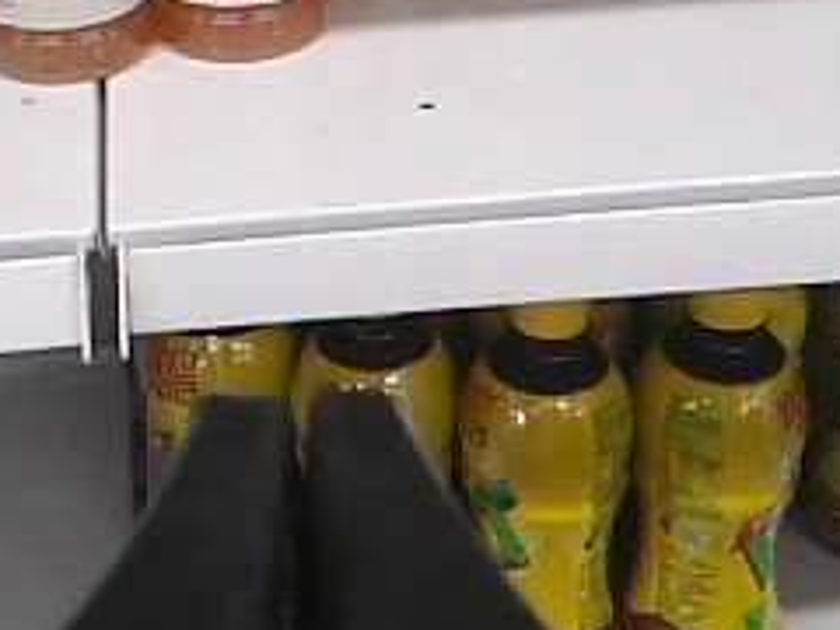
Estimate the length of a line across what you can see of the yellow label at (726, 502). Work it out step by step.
Actual size ≈ 5.4 cm
Edge pixels: (639, 492), (782, 510)
Size in pixels = √((782 - 639)² + (510 - 492)²) = 144 px
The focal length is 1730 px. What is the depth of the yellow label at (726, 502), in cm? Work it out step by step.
Distance from the camera = focal length · actual size / size in pixels = 1730 · 5.4 / 144 = 64.9 cm
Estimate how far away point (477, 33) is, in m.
0.649
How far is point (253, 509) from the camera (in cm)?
9.8
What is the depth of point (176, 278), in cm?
53.3
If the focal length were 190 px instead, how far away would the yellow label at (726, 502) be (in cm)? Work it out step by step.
Distance from the camera = focal length · actual size / size in pixels = 190 · 5.4 / 144 = 7.1 cm
